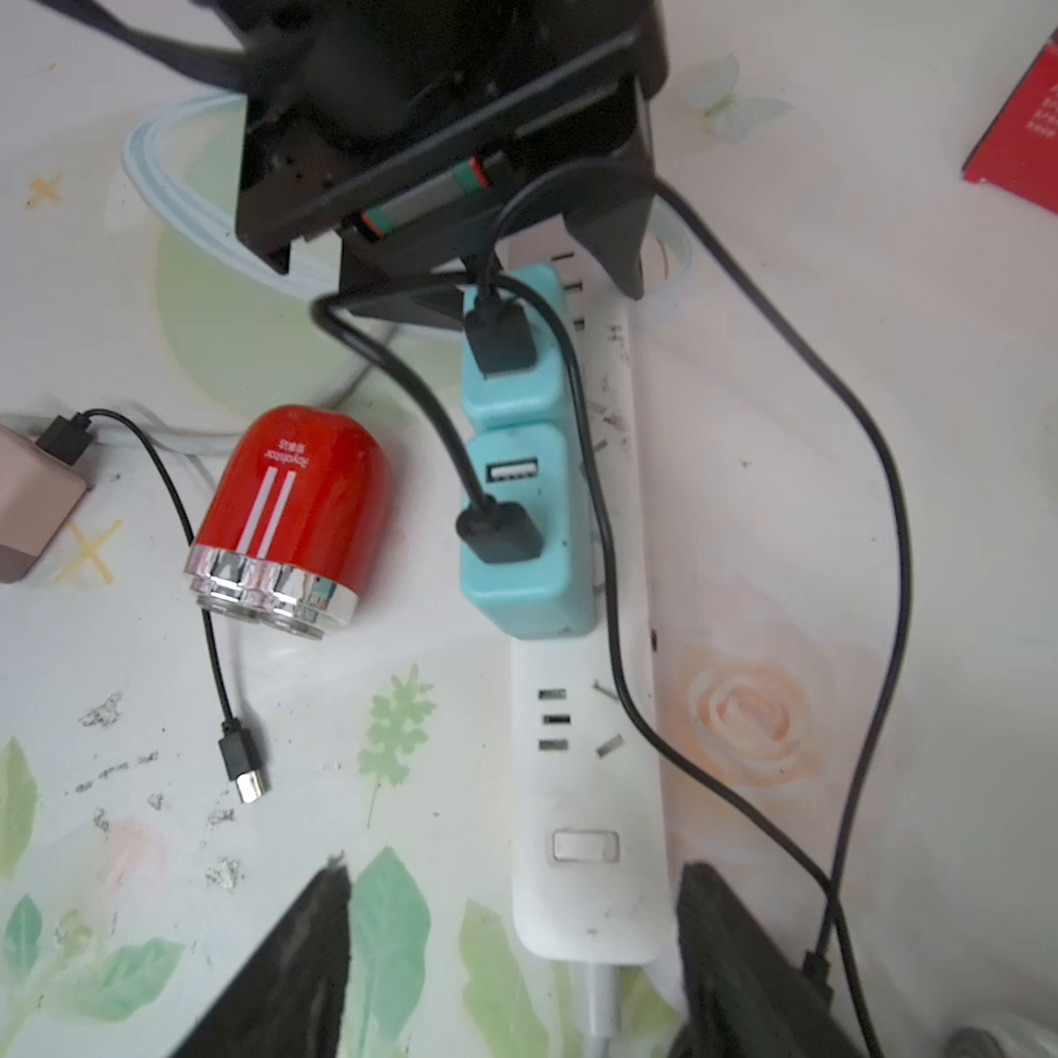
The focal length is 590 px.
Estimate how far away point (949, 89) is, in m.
0.237
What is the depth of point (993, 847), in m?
0.166
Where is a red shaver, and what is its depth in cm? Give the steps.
Pixel: (288, 513)
Endpoints: (262, 623), (326, 411)
Apparent span = sqrt((326 - 262)^2 + (623 - 411)^2) = 221 px
Physical span: about 6.8 cm
Depth = focal length * physical span / apparent span = 590 * 6.8 / 221 = 18.2 cm
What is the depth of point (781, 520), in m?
0.198
